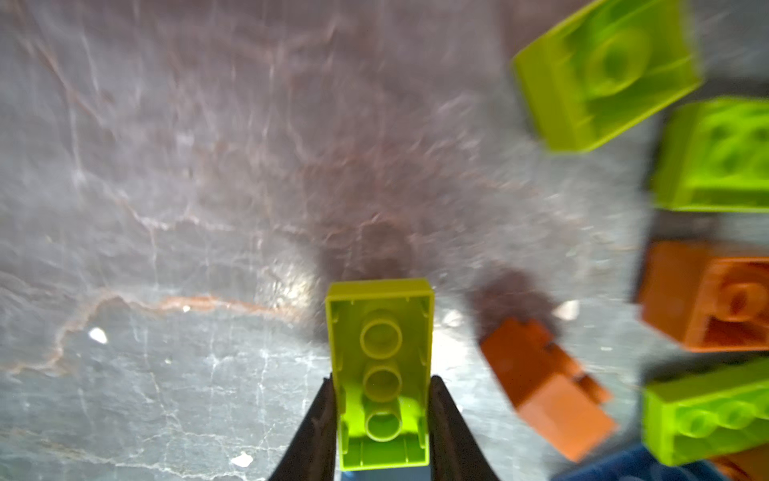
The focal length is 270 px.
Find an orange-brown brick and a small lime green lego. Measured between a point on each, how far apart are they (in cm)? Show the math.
Orange-brown brick: pixel (556, 396), depth ≈ 8.6 cm
Small lime green lego: pixel (701, 433), depth ≈ 11.6 cm
Difference across the image ≈ 8.8 cm
Depth difference = 11.6 - 8.6 = 3.0 cm
Total distance = sqrt(difference across the image^2 + depth difference^2) = sqrt(8.8^2 + 3.0^2) = 9.3 cm
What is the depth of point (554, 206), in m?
0.102
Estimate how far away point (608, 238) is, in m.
0.106
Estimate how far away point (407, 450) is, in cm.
9.4
